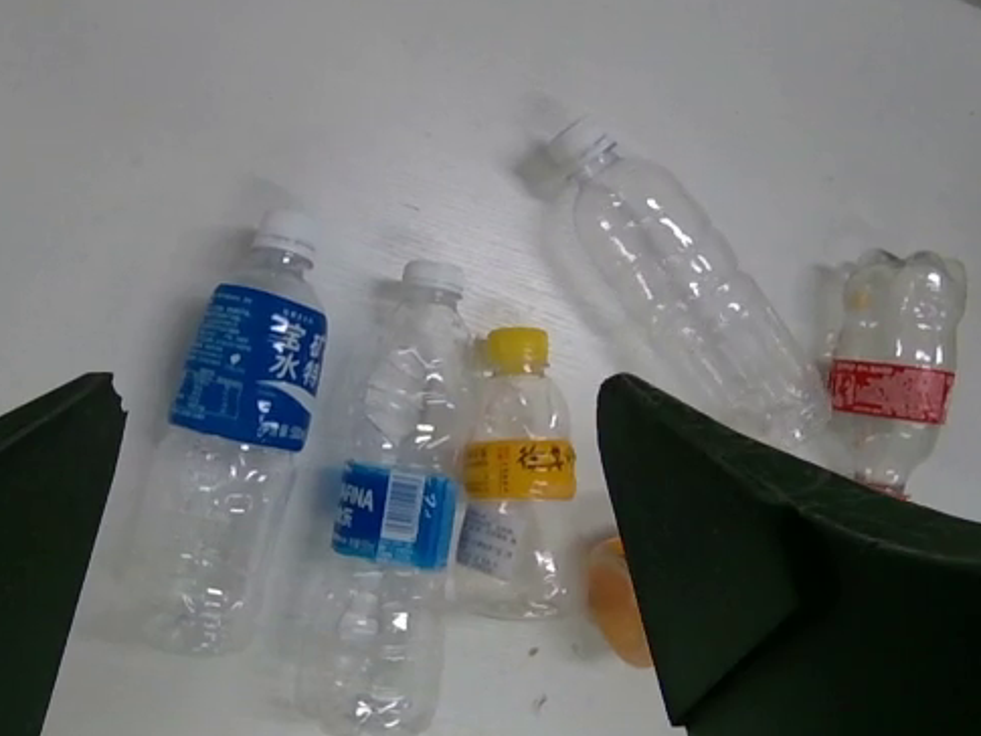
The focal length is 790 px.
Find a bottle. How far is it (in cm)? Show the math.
Location: (371, 660)
Endpoints: (361, 732), (428, 262)
Apparent span = √((428 - 361)² + (732 - 262)²) = 475 px
Real span ≈ 24.5 cm
Depth = focal length × real span / apparent span = 790 × 24.5 / 475 = 40.7 cm
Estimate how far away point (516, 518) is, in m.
0.384
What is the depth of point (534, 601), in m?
0.399
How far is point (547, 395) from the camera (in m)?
0.405
